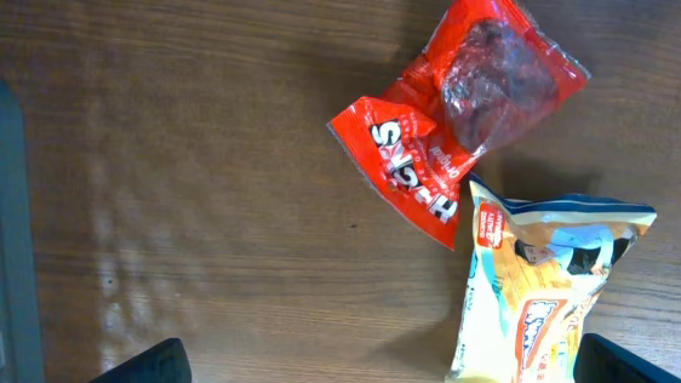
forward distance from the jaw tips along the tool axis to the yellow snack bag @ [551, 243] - 144 mm
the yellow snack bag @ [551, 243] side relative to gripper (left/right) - right
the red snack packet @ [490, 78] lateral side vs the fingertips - right
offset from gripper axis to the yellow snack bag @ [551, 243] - right by 105 mm, down by 50 mm
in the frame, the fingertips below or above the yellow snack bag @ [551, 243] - below
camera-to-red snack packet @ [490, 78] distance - 242 mm
